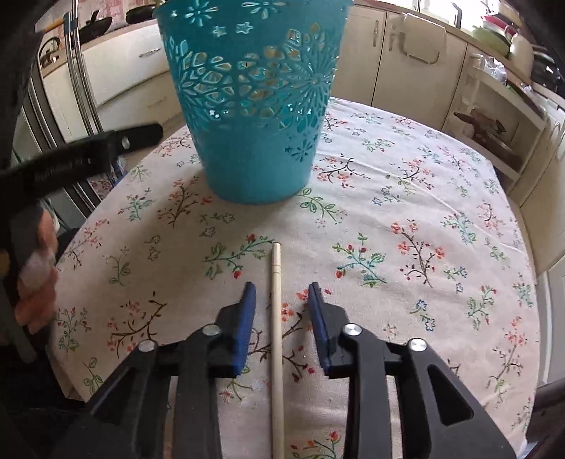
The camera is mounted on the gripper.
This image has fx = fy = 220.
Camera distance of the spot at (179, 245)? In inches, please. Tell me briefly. The range from the camera to the spot at (179, 245) is 5.8 in.
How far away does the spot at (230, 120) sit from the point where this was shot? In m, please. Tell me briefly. Relative to the camera, the spot at (230, 120) sits at a depth of 0.108 m.
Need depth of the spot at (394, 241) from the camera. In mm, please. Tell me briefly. In camera coordinates, the spot at (394, 241) has a depth of 152 mm.
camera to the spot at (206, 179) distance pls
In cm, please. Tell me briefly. The z-distance from the camera to the spot at (206, 179) is 18.0 cm.
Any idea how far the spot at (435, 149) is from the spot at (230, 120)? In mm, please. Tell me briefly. From the spot at (435, 149) to the spot at (230, 120) it is 294 mm.
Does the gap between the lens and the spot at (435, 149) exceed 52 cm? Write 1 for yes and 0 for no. 0
